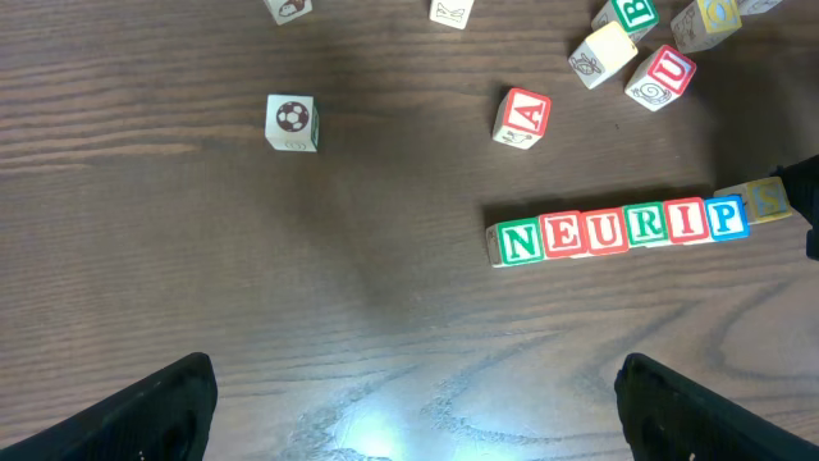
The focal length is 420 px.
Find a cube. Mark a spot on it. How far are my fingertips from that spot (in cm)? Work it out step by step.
Where the fingertips would meet: at (409, 377), depth: about 9.5 cm
Cube: at (607, 50), depth: about 29.4 cm
Ahead = object depth - fingertip depth = 29.4 - 9.5 = 19.9 cm
Right of the fingertips: about 13.9 cm
Down from the fingertips: about -16.2 cm
Total distance = sqrt(ahead^2 + right^2 + down^2) = sqrt(19.9^2 + 13.9^2 + (-16.2)^2) = 29.2 cm
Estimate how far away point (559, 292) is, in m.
0.305
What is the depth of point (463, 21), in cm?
31.5
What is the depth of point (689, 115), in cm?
33.0
